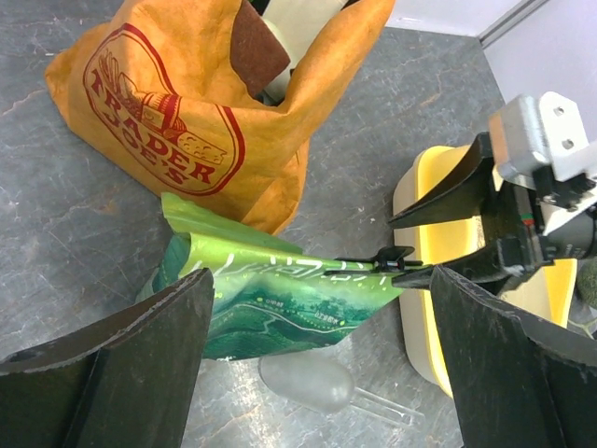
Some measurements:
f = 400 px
Prompt: If the bag located at [154, 102] were pushed sideways toward the image's nearest edge, would it go left or right?
[a] left
[b] right
Response: [a] left

Prompt: If the photo were a map with north at the top, would the translucent scoop located at [305, 377] be south of the black clip located at [388, 261]?
[a] yes
[b] no
Response: [a] yes

Prompt: Which sideways error, right or left from the camera's view, does the gripper have when the black clip located at [388, 261] is the reference?
[a] left
[b] right
Response: [a] left

